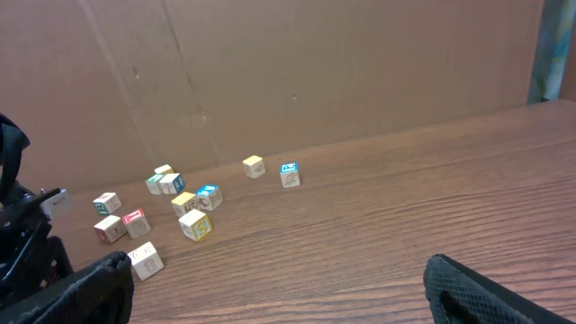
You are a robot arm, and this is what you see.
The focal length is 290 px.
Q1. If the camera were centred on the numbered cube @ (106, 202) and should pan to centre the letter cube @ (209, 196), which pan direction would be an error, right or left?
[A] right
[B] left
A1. B

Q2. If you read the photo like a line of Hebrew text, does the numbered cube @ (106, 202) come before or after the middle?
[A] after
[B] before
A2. A

